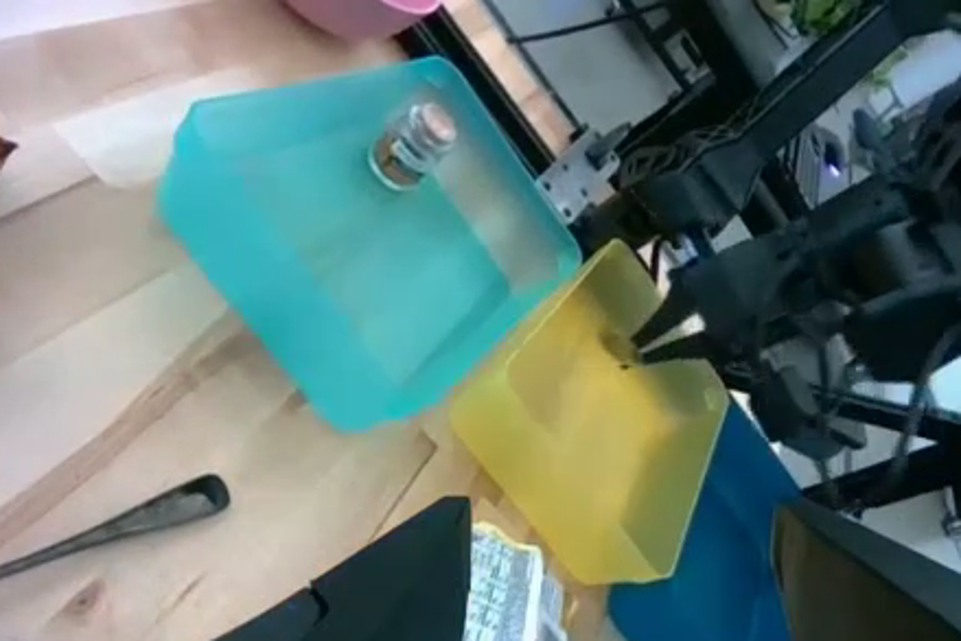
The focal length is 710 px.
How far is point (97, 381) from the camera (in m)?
0.319
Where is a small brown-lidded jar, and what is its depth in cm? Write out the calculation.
Position in the image: (414, 143)
Opposite edges: (380, 178), (446, 112)
Apparent size = √((446 - 380)² + (178 - 112)²) = 93 px
True size ≈ 6.7 cm
Distance from the camera = focal length · true size / apparent size = 710 · 6.7 / 93 = 51.2 cm
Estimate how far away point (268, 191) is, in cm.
43.2
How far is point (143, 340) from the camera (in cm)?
34.2
